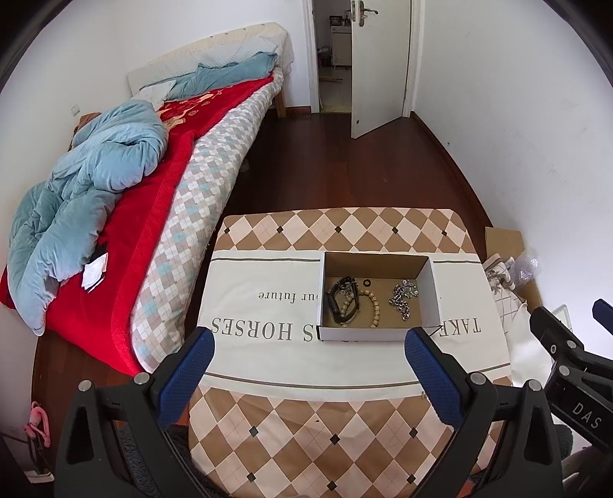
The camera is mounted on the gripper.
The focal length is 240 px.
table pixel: column 268, row 291
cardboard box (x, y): column 377, row 333
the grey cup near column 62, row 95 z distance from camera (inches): Grey cup not visible.
